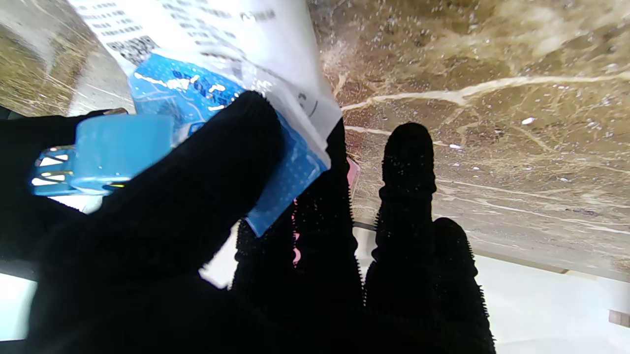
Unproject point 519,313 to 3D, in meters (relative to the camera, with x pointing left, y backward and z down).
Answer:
(-0.360, -0.479, 0.238)

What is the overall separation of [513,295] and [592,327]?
0.364ft

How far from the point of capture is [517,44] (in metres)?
0.089

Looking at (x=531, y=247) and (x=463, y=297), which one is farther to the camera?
(x=531, y=247)

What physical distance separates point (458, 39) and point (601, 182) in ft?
0.442

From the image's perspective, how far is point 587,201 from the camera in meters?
0.176

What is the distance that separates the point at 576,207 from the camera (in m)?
0.189

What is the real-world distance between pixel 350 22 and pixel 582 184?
0.168 meters

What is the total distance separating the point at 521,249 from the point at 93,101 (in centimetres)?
55.6

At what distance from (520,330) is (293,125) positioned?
60.2 cm

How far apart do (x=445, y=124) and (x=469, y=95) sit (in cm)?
2.6

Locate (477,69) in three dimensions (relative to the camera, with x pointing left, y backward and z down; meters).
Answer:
(-0.062, -0.104, -0.044)

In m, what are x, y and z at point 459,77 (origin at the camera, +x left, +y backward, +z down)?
(-0.059, -0.111, -0.043)

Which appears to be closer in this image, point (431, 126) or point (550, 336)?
point (431, 126)

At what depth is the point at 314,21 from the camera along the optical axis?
107mm

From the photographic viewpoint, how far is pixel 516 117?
12.3 cm

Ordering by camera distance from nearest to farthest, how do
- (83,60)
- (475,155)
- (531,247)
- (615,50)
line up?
(615,50) → (475,155) → (83,60) → (531,247)

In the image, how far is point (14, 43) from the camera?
0.714ft

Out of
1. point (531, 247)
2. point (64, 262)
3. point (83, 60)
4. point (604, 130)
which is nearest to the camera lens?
point (64, 262)

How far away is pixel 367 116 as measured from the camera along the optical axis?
0.161m

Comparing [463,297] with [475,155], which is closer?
[463,297]

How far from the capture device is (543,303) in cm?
46.3

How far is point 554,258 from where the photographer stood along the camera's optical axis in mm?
346
